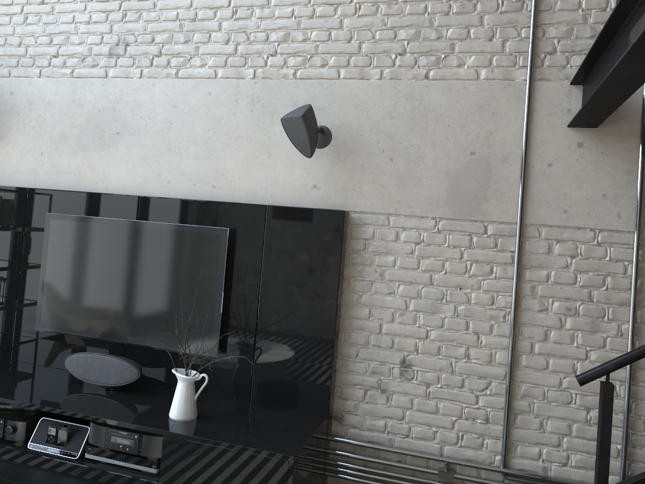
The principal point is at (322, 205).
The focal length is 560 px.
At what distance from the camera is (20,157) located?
3.95 metres

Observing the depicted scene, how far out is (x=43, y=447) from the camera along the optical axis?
300 centimetres

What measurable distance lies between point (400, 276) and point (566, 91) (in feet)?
4.44

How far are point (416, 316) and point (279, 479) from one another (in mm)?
1123

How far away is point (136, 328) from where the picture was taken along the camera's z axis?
3.44 metres

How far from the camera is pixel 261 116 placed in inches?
137

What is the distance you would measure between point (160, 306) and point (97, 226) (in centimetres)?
68

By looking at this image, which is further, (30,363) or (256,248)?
(30,363)

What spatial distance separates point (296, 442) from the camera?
9.02ft

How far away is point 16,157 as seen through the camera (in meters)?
3.96

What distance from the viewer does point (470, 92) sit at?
10.3 feet

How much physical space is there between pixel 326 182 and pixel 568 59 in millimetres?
1492

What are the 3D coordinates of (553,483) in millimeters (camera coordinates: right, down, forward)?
(1193, 1433, 2881)

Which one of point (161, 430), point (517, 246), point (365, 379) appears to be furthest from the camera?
point (365, 379)

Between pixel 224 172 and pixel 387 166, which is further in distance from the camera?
pixel 224 172

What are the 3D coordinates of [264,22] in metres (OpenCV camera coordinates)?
(-0.36, -1.15, 3.50)

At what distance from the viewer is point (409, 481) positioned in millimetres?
3113

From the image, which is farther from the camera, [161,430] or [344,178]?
[344,178]

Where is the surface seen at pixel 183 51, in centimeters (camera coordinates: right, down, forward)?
(-91, -101, 365)

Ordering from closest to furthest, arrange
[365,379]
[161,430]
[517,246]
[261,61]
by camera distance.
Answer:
[161,430] → [517,246] → [365,379] → [261,61]

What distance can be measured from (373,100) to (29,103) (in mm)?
2468

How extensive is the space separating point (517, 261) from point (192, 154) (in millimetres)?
2073

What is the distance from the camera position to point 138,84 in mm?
3720
